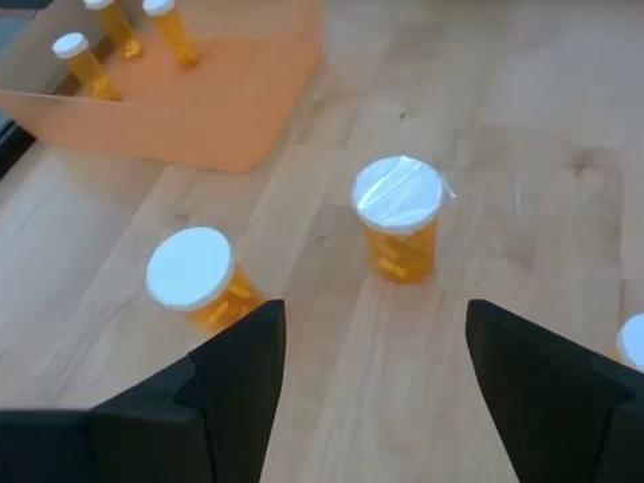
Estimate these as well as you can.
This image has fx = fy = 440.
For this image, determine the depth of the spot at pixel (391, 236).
21 cm.
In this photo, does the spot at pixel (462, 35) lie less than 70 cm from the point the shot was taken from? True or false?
true
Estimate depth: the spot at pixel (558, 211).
It's roughly 26 cm from the lens.
